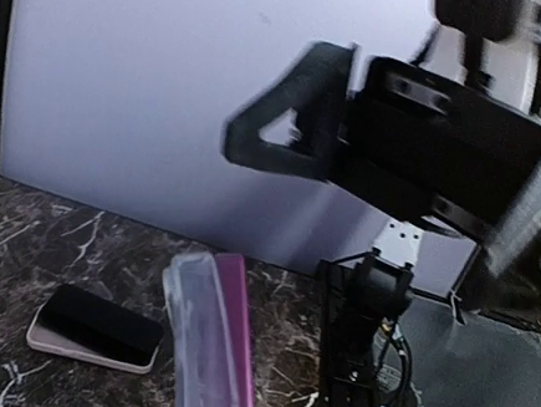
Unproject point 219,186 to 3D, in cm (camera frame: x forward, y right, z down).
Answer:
(77.4, -9.3, -3.2)

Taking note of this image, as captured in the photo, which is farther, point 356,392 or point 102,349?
point 356,392

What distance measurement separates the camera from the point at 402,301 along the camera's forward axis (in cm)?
51.4

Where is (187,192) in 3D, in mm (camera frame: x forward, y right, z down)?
(785, -155, -21)

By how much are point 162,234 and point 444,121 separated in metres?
0.613

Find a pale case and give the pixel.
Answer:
[95,327]

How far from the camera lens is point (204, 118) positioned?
2.396 feet

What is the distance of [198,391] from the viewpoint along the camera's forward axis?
0.219 ft

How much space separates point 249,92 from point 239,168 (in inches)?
5.39

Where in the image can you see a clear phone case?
(194, 387)

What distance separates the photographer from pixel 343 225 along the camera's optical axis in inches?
30.56

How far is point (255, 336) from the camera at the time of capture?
55.5cm

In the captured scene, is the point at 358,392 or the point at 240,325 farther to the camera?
the point at 358,392

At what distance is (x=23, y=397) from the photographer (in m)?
0.347

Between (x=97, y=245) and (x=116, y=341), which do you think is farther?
(x=97, y=245)

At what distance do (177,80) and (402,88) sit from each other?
0.594 m

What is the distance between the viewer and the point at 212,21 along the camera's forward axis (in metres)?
0.667

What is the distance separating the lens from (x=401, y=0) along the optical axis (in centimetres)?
62.2

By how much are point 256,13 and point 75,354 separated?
0.569m
